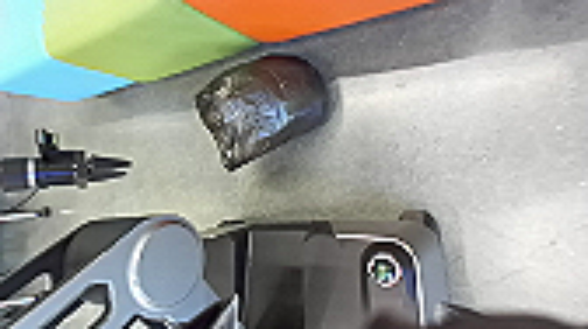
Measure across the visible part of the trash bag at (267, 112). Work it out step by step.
Real span ≈ 23.0 cm
Edge pixels: (243, 63), (282, 141)
Span in pixels = √((282 - 243)² + (141 - 63)²) = 87 px
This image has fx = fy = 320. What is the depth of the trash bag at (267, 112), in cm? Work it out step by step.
Distance from the camera = focal length · real span / span in pixels = 320 · 23.0 / 87 = 84.6 cm
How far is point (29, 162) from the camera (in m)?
0.578
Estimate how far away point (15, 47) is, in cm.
114.2
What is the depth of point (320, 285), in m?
0.623
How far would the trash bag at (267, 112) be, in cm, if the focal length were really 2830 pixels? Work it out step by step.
Distance from the camera = focal length · real span / span in pixels = 2830 · 23.0 / 87 = 748.2 cm
